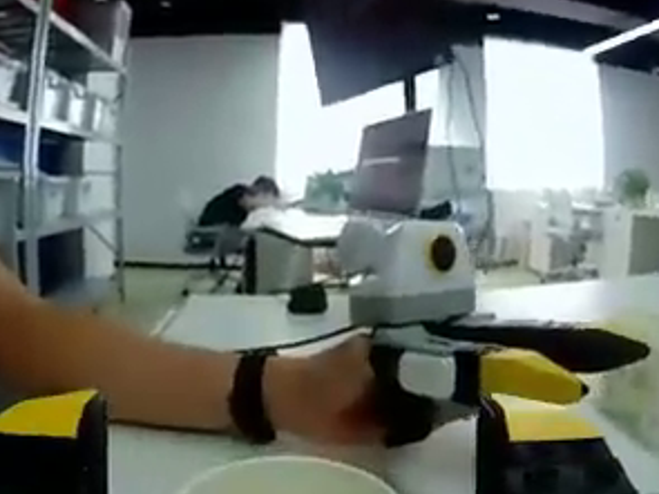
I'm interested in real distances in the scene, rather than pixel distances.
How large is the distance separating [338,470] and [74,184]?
9.796 feet

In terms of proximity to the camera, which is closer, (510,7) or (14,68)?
(14,68)

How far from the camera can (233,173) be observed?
478.0 cm

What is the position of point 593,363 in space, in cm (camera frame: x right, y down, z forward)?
(14.5, 6.7, 22.7)

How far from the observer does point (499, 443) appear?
0.265 feet

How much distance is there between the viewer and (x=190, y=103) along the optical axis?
185.00 inches

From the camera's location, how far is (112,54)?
2.999 meters

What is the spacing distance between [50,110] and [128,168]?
2.561 metres

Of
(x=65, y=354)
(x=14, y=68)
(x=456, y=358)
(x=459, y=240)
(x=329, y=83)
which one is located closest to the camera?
(x=456, y=358)

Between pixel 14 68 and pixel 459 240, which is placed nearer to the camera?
pixel 459 240

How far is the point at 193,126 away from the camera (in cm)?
470.9

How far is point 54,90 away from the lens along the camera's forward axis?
84.09 inches

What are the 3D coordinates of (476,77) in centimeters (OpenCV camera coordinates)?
(169.2, -185.3, 490.5)

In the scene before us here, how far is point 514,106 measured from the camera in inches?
195.71

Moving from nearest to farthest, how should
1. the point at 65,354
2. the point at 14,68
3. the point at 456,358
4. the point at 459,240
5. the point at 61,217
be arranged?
the point at 456,358
the point at 459,240
the point at 65,354
the point at 14,68
the point at 61,217

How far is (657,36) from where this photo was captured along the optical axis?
4.154 metres

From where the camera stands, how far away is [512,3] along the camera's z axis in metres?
3.955

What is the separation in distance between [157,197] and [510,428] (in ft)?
16.329

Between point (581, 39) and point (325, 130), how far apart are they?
3.368m

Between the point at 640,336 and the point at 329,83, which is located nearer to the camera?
the point at 640,336

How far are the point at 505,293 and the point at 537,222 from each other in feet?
13.623

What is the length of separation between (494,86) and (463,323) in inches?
208.97

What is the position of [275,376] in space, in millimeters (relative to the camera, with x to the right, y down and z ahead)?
(-38, 97, 344)
